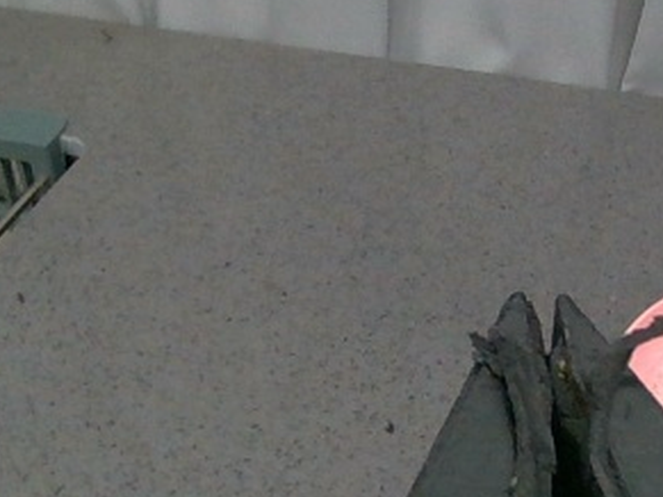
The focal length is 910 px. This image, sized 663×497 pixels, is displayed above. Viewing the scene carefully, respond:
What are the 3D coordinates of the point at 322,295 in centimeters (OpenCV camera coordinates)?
(-0.4, 2.6, 53.6)

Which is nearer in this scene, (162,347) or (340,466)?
(340,466)

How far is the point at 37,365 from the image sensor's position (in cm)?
50.0

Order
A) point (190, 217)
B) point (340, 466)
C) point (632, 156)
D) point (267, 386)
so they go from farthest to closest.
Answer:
point (632, 156)
point (190, 217)
point (267, 386)
point (340, 466)

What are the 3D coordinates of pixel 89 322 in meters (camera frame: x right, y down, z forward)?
(-0.131, 0.039, 0.523)

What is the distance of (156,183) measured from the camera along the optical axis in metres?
0.629

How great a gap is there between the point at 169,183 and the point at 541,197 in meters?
0.251

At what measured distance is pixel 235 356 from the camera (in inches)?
19.69

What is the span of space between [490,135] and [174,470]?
354 millimetres

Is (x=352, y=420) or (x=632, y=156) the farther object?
(x=632, y=156)

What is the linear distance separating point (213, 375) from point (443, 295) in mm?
138

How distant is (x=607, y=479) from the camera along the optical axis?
2.85 inches

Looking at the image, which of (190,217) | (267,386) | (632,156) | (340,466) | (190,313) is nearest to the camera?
(340,466)

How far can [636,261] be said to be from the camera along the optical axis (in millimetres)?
554

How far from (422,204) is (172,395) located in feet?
0.706

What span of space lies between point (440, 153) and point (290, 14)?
211mm

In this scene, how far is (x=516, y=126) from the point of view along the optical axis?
0.684 m

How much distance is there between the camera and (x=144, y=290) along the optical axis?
1.786ft

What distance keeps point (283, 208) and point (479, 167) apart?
0.473ft

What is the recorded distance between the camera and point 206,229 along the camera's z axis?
588mm

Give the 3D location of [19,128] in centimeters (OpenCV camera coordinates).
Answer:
(-21.7, -8.5, 66.3)

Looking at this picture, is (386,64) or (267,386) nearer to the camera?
(267,386)

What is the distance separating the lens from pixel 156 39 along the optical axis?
80.4cm
